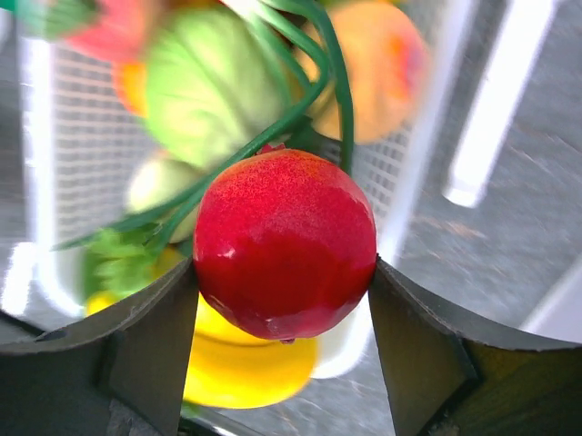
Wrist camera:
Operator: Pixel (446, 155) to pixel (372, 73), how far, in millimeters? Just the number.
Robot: 173
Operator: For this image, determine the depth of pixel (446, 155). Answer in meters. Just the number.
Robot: 0.319
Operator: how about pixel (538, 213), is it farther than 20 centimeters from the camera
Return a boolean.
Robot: True
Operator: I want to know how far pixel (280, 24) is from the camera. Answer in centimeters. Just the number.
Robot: 17.8
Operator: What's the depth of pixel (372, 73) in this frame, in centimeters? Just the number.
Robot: 17.8
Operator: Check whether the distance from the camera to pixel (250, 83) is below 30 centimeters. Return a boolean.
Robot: True
